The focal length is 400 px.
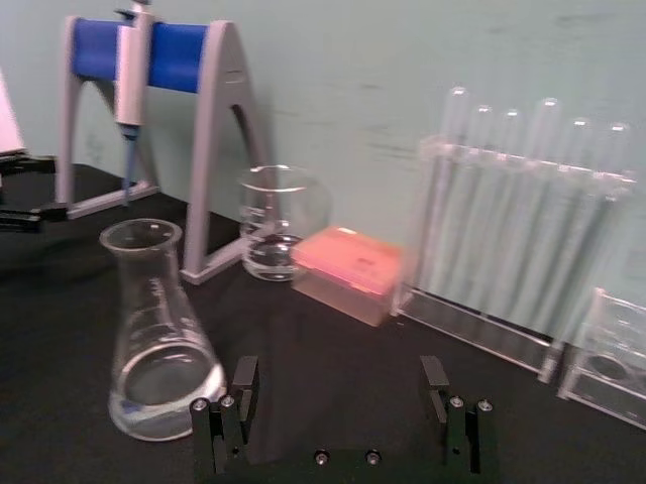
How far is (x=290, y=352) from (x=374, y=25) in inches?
12.99

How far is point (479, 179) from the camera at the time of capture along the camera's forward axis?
1.270 feet

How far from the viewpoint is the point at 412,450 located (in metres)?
0.287

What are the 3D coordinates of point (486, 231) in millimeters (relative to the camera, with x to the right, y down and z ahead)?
(168, -11, 403)

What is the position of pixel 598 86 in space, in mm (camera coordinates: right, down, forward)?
(219, -123, 311)

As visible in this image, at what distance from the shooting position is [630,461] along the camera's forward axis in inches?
11.25

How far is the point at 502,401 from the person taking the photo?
32.9cm

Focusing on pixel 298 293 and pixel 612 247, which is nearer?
pixel 612 247

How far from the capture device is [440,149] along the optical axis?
0.358 metres

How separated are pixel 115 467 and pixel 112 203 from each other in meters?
0.478

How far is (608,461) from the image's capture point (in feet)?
0.936

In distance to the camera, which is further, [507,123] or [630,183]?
[507,123]

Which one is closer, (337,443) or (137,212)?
(337,443)

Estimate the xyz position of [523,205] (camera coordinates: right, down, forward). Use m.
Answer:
(0.190, -0.035, 0.371)

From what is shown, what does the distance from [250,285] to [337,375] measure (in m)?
0.164

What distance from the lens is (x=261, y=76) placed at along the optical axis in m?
0.496

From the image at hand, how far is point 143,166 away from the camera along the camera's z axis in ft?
2.229

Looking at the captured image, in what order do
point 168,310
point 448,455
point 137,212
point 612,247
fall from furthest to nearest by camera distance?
1. point 137,212
2. point 612,247
3. point 168,310
4. point 448,455

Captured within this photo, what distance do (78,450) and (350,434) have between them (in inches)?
7.58

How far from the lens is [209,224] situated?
60.9cm

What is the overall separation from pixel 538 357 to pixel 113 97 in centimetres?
65.0

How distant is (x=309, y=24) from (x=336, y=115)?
0.101 m

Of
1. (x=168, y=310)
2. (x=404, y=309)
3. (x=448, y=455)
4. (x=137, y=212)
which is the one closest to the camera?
(x=448, y=455)
